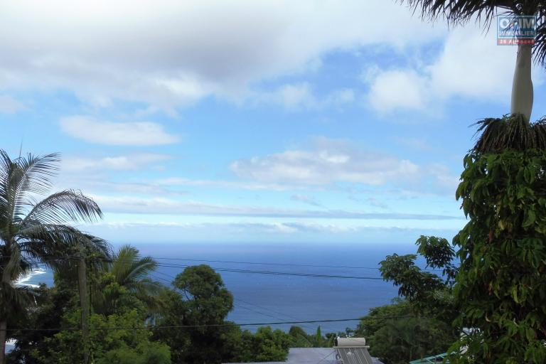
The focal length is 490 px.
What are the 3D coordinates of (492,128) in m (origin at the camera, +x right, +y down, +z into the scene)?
(2.41, -0.59, 5.43)

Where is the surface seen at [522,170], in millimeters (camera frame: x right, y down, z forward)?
(2430, -114, 4801)

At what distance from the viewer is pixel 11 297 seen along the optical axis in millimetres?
10289

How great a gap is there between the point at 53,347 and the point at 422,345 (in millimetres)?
15548

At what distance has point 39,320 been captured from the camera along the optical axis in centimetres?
1670

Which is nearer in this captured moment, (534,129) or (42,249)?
(534,129)

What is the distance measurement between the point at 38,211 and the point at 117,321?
6.74 m

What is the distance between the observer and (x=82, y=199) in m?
10.7

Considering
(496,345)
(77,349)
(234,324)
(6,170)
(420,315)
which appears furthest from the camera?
(234,324)

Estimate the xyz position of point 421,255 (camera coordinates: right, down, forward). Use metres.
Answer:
(1.91, 0.95, 6.34)

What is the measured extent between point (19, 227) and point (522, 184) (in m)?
9.63

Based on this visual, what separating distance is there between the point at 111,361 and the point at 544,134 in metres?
13.1

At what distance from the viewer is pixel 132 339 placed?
16.3 m

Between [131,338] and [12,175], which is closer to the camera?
[12,175]

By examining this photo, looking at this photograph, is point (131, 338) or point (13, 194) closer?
point (13, 194)

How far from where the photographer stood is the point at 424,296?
244 inches

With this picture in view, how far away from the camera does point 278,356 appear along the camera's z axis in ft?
69.1

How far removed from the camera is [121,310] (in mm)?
18281

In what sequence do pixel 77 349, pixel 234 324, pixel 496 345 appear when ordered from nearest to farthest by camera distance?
pixel 496 345, pixel 77 349, pixel 234 324

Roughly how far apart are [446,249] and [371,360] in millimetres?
9717

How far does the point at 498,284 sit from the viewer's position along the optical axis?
4.93 m

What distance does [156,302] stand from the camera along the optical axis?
21594 mm

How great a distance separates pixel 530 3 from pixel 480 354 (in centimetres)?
393
